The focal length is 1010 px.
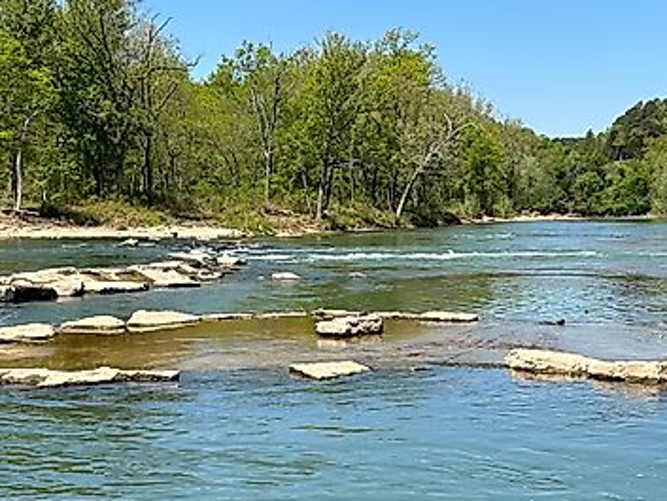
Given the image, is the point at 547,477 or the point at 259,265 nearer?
the point at 547,477

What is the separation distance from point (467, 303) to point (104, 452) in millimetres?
16746

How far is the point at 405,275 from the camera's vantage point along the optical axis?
3562 cm

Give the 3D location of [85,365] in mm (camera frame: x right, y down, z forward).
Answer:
(-4072, 1905, 16815)

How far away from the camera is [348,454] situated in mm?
11273

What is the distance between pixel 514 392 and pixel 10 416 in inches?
277

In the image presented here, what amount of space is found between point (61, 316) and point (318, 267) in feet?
53.2

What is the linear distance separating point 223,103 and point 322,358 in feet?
206

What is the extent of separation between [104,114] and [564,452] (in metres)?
57.8

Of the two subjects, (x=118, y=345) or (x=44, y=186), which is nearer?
(x=118, y=345)

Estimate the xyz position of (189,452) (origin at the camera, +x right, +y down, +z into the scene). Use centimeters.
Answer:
(-161, 228, 1142)

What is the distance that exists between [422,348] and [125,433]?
7.80 m

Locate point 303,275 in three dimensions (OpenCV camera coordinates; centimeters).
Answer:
(-102, 85, 3479)

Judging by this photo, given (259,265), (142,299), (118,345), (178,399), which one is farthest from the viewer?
(259,265)

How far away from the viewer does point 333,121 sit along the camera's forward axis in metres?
73.6

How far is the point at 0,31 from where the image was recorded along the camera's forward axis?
59.4m

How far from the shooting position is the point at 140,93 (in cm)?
6809

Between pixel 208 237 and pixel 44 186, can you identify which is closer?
pixel 208 237

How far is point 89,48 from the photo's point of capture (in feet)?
216

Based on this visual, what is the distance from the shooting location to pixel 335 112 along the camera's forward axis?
73.3 metres

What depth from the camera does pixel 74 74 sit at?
2585 inches

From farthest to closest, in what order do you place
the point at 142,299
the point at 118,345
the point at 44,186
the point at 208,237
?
the point at 44,186 → the point at 208,237 → the point at 142,299 → the point at 118,345

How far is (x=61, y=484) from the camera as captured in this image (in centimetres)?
1012
